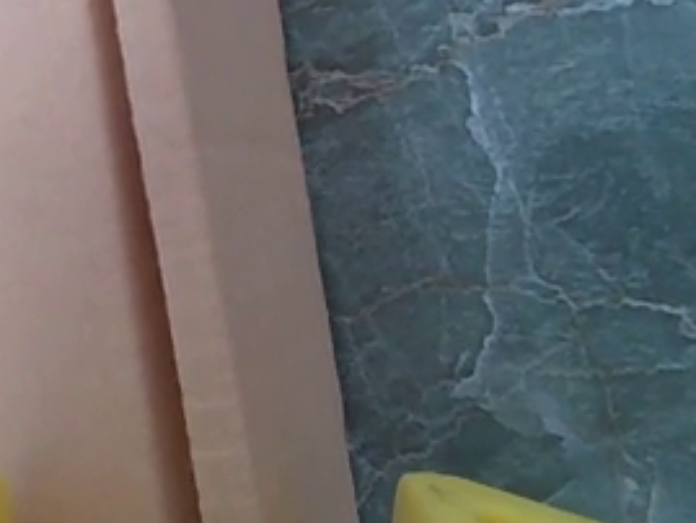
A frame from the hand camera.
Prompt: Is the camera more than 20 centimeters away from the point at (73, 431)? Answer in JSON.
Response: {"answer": false}

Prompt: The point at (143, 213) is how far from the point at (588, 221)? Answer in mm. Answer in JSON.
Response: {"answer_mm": 55}

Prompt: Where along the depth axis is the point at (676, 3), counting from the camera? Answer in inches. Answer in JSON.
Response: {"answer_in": 4.6}

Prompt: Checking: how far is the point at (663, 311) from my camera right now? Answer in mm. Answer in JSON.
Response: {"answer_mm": 119}

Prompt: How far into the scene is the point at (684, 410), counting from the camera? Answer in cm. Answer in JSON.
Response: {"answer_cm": 11.9}

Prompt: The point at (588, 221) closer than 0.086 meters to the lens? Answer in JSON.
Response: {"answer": false}

